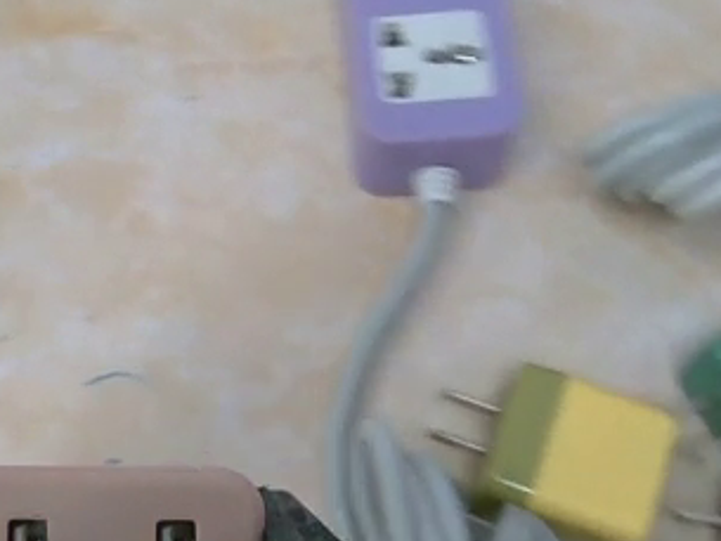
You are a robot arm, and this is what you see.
[request] is the camera less than 20 cm away from point (x=263, y=277)
(yes/no)
[reply] no
[request] Need depth of point (x=161, y=364) from the camera. [cm] Tell me briefly.
[reply] I'd estimate 32 cm.
[request] What is the distance between the camera and point (x=265, y=116)? [cm] Tell me briefly.
[reply] It's about 36 cm away.
